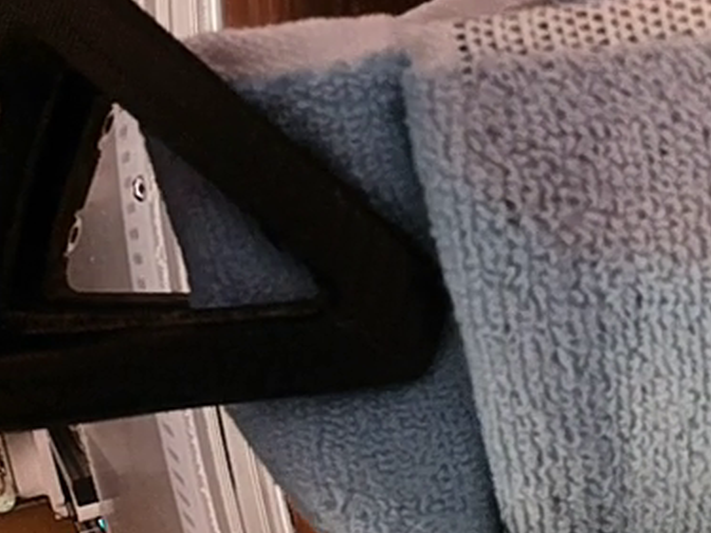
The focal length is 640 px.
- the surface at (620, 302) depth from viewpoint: 3 in
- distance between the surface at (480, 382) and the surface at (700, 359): 1 in
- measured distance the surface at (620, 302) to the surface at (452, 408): 1 in
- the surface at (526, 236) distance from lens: 3 in
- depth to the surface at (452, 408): 3 in
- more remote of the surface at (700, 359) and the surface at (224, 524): The surface at (224, 524)
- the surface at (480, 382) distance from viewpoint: 3 in
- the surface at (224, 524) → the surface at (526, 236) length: 8 in
